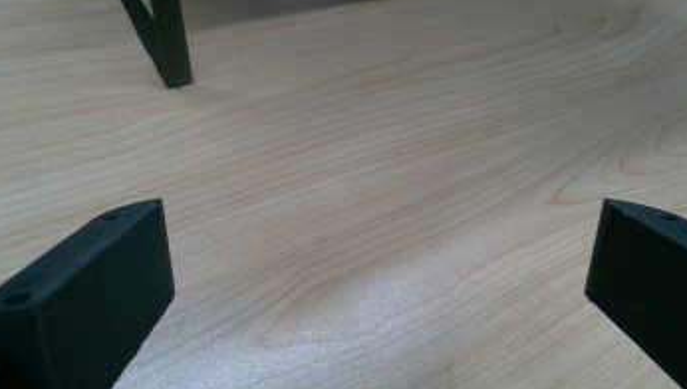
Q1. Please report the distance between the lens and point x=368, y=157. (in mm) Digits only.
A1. 238

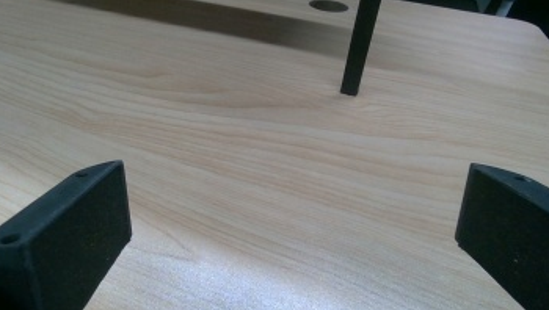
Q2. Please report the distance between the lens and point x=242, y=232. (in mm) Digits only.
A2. 181

